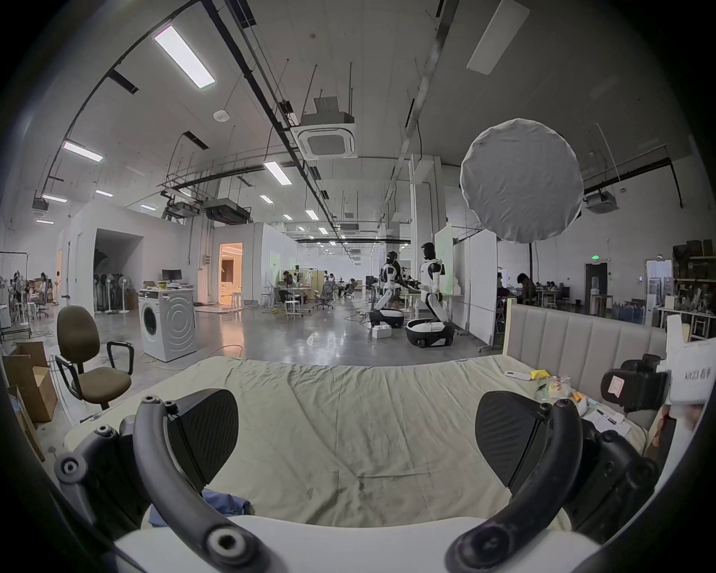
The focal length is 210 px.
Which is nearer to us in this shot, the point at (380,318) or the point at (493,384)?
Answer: The point at (493,384)
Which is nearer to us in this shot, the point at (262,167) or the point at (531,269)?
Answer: The point at (531,269)
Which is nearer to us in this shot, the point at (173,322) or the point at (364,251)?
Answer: The point at (173,322)
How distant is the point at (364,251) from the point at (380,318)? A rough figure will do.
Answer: 14 feet
